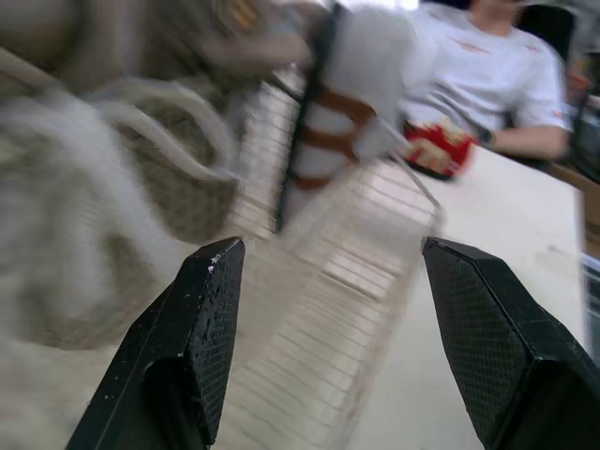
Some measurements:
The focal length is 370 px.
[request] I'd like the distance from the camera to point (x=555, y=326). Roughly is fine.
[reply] about 61 mm
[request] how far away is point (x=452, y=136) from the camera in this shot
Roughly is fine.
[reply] about 554 mm
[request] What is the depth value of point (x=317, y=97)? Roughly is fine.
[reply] about 189 mm
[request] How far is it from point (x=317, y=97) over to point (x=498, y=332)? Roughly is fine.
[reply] about 152 mm
